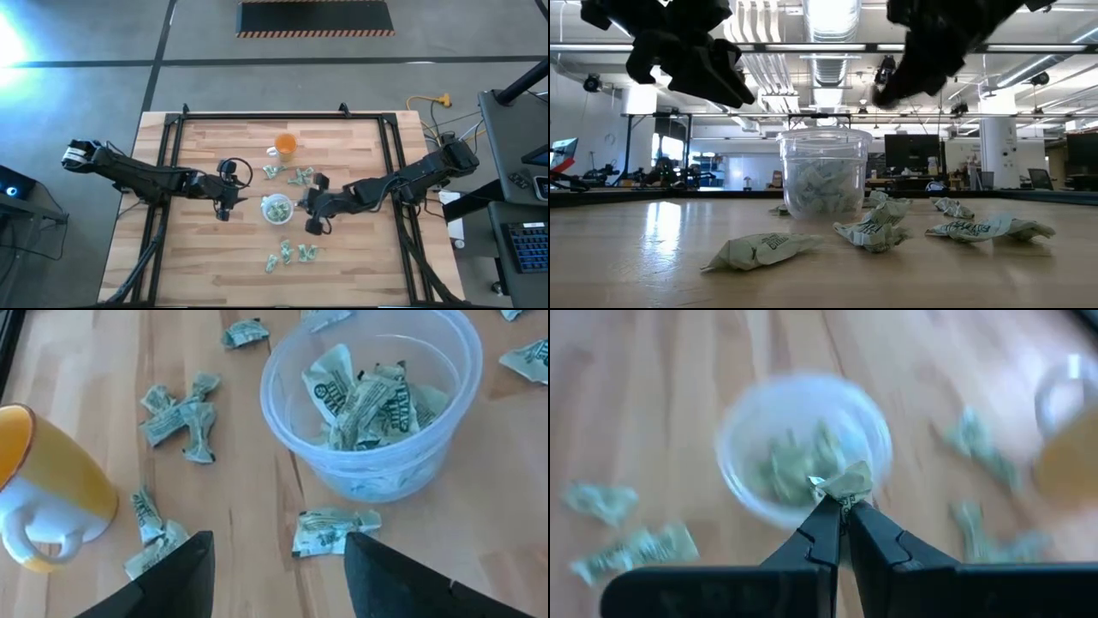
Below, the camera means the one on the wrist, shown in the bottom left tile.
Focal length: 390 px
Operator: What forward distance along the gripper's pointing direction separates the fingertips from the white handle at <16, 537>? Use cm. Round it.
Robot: 12 centimeters.
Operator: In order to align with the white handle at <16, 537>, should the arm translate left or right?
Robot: Left.
